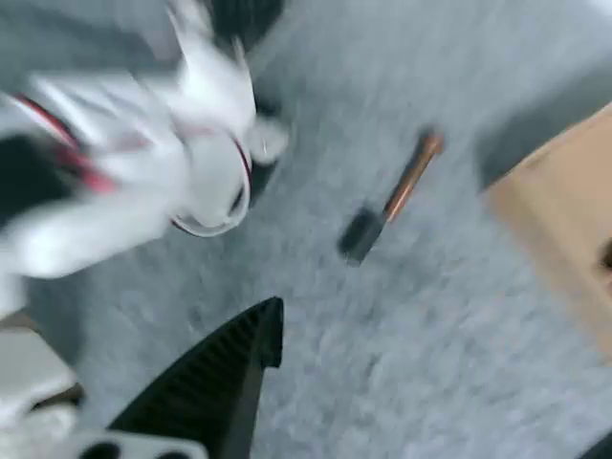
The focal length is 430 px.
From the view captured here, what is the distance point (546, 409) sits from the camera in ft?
0.920

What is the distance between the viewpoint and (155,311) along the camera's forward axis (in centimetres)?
28.5

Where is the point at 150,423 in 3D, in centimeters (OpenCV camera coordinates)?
(-3.1, 3.5, 7.9)

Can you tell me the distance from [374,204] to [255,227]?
8.6 centimetres

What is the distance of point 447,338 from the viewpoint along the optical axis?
288 millimetres

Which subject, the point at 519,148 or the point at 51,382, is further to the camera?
the point at 519,148

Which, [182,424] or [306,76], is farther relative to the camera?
[306,76]

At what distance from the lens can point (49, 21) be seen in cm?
33.9

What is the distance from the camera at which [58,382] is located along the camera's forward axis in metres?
0.255

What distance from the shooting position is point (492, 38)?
35.4cm

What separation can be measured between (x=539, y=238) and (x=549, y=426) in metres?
0.122

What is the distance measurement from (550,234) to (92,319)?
294 mm

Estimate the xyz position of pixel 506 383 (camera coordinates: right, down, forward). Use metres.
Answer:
(0.123, 0.101, 0.283)

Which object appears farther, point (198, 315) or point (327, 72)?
point (327, 72)

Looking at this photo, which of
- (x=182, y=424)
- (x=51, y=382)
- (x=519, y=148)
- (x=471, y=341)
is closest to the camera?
(x=182, y=424)

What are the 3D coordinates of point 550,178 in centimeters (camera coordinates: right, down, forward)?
(17.2, -3.8, 32.1)

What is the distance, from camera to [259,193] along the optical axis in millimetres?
307

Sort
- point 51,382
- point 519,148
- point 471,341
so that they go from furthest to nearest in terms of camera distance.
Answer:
point 519,148, point 471,341, point 51,382

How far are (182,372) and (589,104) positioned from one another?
1.219ft

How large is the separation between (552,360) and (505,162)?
144 millimetres

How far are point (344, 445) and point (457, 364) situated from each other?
8.9 centimetres

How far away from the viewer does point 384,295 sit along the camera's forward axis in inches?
11.56

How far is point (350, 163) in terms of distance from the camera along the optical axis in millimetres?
318
